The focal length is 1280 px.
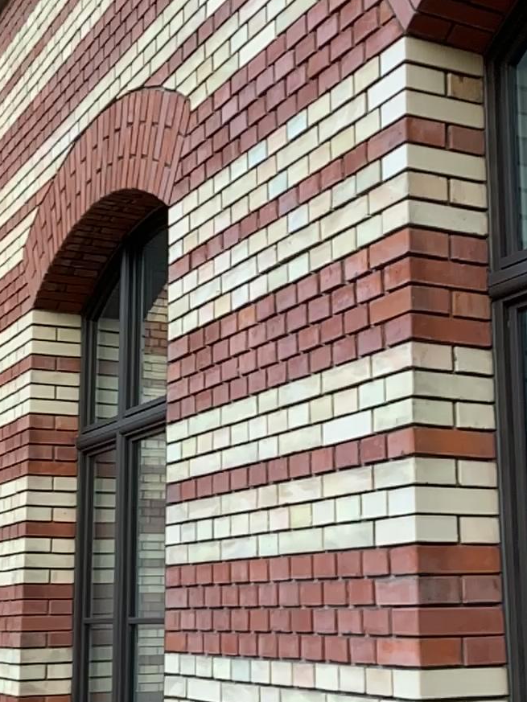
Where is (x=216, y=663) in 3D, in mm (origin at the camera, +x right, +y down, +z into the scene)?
(-141, 946, 3879)

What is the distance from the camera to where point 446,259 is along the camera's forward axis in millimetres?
3078

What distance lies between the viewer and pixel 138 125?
499 centimetres

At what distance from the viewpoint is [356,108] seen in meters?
3.37

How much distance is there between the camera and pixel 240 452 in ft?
12.5

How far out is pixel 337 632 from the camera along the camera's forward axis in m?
3.24

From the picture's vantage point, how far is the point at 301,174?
3.62m

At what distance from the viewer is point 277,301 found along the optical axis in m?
3.69

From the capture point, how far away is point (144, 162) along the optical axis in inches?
193

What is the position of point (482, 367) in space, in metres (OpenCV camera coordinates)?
(0.52, 0.04, 2.99)

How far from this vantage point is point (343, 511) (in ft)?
10.7
